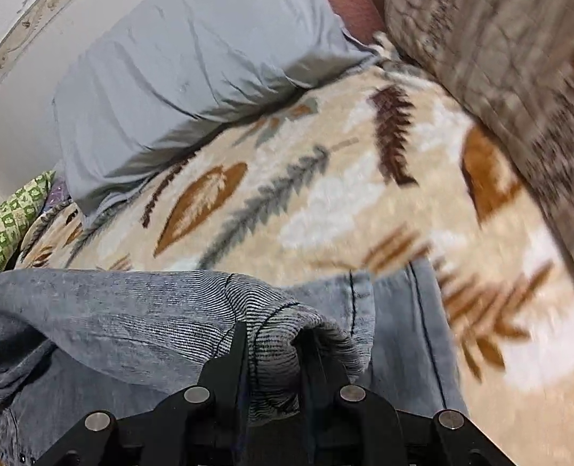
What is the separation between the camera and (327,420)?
71 mm

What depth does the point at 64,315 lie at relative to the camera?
15.5cm

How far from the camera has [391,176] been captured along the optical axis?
1.007 ft

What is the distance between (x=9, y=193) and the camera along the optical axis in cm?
97.8

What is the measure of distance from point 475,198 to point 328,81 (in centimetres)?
35.7

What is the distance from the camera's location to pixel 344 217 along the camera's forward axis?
0.985ft

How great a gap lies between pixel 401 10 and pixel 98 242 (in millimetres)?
653

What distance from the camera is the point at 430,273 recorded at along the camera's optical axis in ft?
0.64

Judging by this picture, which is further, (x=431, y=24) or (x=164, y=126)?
(x=164, y=126)

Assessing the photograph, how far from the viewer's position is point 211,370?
3.35 inches

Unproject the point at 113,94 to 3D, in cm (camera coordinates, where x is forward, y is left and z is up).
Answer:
(51.8, 32.4, 26.7)

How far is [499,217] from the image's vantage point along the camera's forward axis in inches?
8.66

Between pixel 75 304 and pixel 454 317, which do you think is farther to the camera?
pixel 454 317

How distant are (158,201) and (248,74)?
0.812 feet

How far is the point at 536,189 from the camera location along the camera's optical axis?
20.8 centimetres

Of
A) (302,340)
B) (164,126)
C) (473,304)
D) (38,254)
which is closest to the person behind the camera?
(302,340)

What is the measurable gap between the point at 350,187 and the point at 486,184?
5.34 inches

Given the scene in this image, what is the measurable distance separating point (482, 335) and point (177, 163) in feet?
1.79

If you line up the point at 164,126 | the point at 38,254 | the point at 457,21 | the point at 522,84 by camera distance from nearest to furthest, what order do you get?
the point at 522,84 → the point at 457,21 → the point at 164,126 → the point at 38,254

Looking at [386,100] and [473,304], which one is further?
[386,100]

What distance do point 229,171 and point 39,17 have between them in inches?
33.71

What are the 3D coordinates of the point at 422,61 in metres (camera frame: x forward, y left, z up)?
(0.396, -0.196, 0.247)

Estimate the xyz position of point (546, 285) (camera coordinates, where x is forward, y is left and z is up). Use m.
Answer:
(0.167, -0.175, -0.033)
